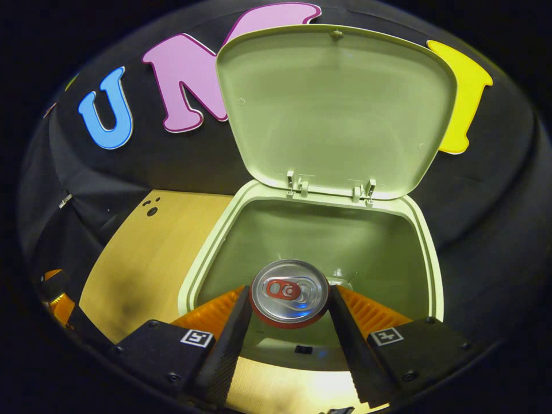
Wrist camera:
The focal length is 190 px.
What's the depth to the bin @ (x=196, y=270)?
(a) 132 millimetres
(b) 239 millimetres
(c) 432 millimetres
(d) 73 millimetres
a
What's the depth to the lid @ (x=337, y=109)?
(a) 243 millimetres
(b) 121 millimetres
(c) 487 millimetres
b
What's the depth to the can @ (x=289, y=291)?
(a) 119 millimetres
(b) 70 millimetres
a
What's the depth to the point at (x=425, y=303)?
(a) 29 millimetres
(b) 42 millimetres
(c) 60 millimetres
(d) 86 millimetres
d
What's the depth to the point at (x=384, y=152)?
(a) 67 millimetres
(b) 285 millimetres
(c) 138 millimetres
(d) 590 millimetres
c
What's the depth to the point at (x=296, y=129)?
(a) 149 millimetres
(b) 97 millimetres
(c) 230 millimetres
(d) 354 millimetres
a
